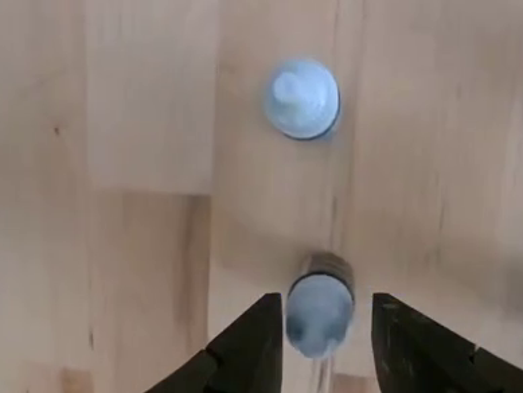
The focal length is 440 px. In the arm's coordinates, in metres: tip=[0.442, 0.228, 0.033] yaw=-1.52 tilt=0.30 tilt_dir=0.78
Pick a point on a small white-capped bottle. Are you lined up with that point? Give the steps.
Small white-capped bottle: at (320, 308)
Spot straight below the gripper: (331, 310)
Offset right in the image ≈ -0.002 m
Offset up in the image ≈ 0.000 m
Image right, in the arm's axes = (cos(yaw), sin(yaw)) = (cos(-1.52), sin(-1.52)) = (0.051, -0.999)
Image up, in the arm's axes = (-sin(yaw), cos(yaw)) = (0.999, 0.051)
Move = offset right · image right + offset up · image up = -0.002 · (0.051, -0.999) + 0.000 · (0.999, 0.051) = (0.000, 0.002) m
Target = tip + move = (0.442, 0.228) + (0.000, 0.002) = (0.442, 0.230) m
Length of the move = √(0.000² + 0.002²) = 0.002 m
Lined up (within 0.02 m)? 0.002 < 0.02, so yes
